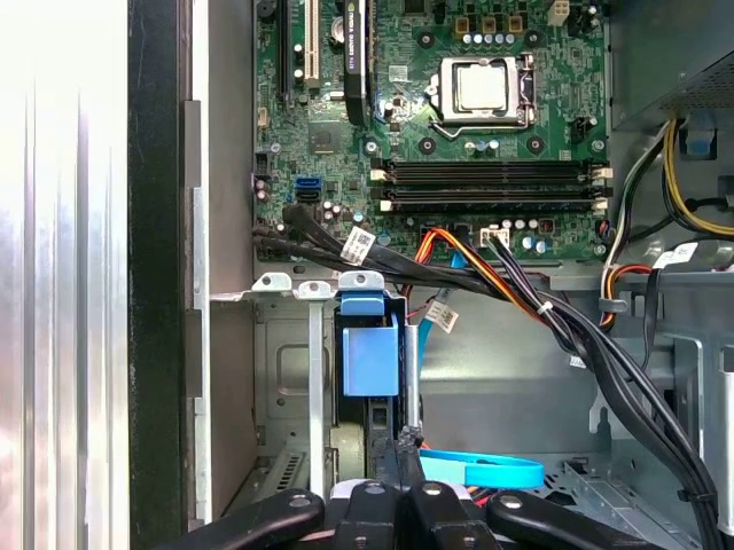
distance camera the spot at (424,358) roughly 33.2 cm
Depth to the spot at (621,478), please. roughly 30.5 cm
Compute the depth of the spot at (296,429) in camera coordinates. roughly 32.6 cm
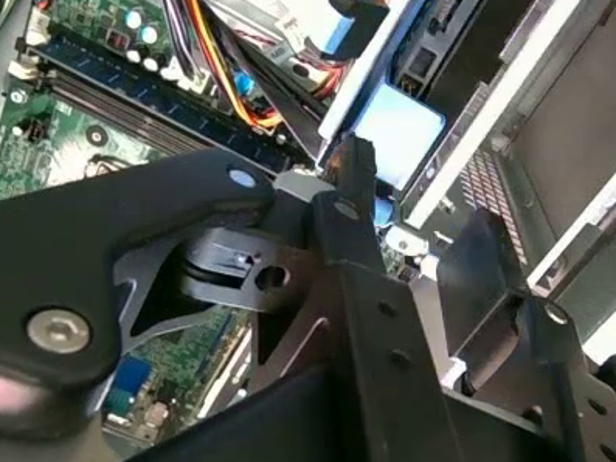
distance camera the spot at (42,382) roughly 6.3 cm
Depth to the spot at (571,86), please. roughly 28.6 cm
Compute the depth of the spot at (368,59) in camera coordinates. roughly 18.3 cm
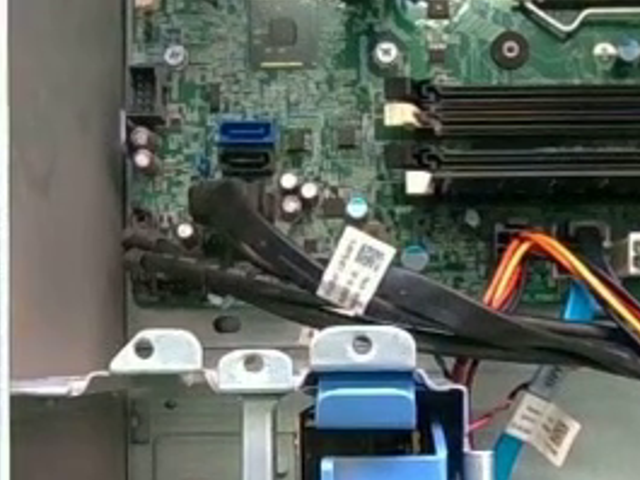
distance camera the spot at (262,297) roughly 25.0 cm
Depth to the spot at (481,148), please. roughly 29.2 cm
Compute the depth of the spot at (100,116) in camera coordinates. roughly 28.3 cm
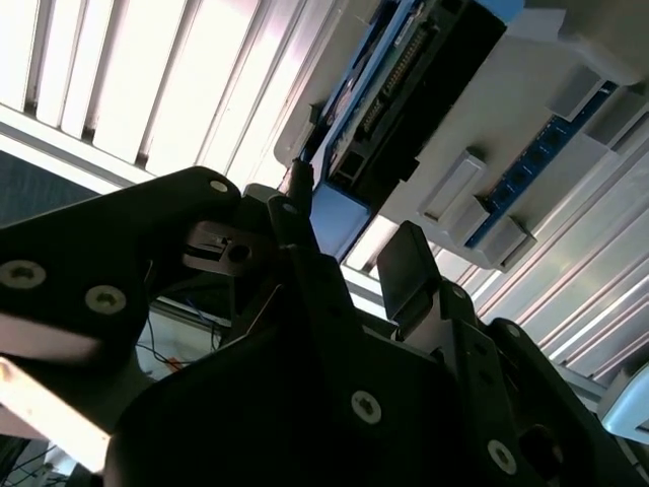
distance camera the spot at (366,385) roughly 6.7 cm
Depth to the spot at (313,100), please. roughly 26.7 cm
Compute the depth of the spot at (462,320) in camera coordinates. roughly 10.8 cm
